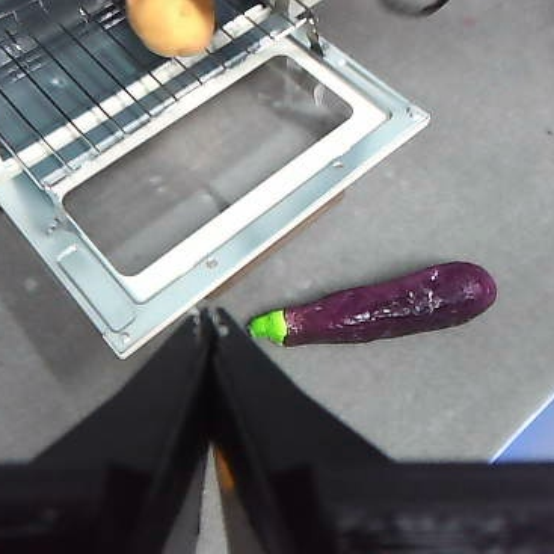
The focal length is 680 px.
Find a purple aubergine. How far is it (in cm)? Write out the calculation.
Position in the image: (433, 298)
Edges: (368, 286), (379, 339)
Size in the image = √((379 − 368)² + (339 − 286)²) = 54 px
True size ≈ 3.6 cm
Distance from the camera = focal length × true size / size in the image = 680 × 3.6 / 54 = 45.3 cm
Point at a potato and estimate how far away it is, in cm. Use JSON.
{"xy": [169, 9], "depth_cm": 46.4}
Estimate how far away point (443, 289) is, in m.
0.446
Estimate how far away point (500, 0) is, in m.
0.643
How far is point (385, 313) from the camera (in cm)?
44.3
